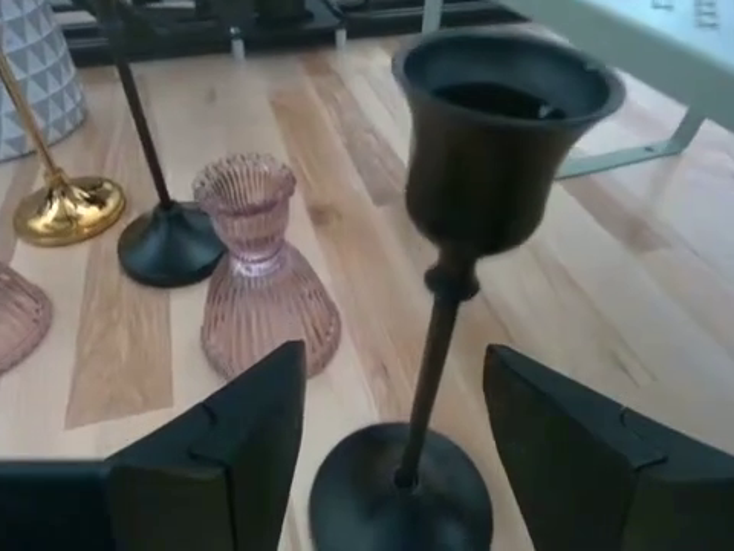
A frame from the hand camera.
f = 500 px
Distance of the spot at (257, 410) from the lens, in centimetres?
Roughly 7.1 cm.
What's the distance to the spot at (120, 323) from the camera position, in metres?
Roughly 0.249 m.
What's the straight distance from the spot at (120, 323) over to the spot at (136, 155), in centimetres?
Roughly 16.7 cm.
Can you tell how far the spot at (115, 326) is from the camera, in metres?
Roughly 0.247 m.
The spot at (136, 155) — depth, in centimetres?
Roughly 36.3 cm.
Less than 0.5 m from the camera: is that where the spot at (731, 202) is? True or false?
True.
